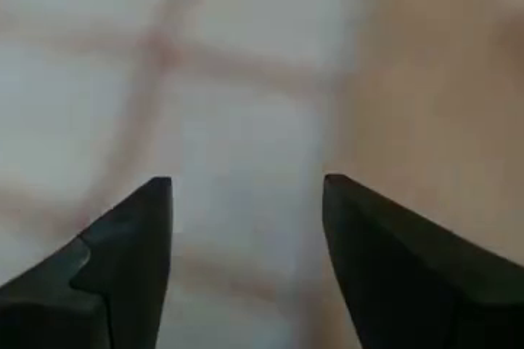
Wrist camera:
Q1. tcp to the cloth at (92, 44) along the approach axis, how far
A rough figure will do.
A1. 7 centimeters

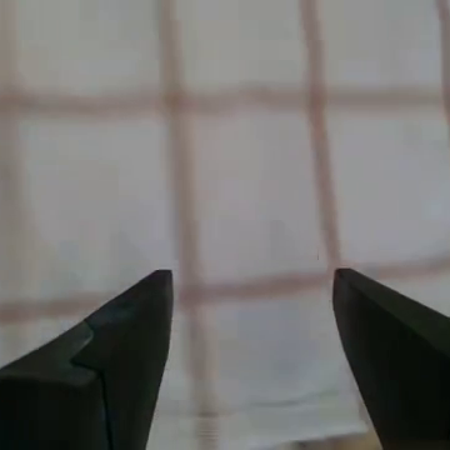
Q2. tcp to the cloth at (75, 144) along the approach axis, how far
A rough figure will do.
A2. 5 centimeters

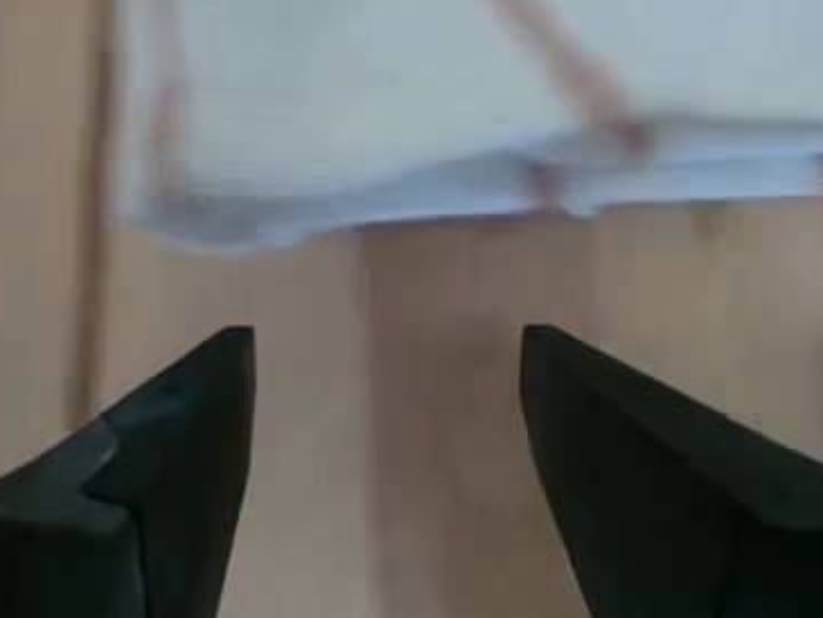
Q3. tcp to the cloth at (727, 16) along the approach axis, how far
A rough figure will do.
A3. 4 centimeters

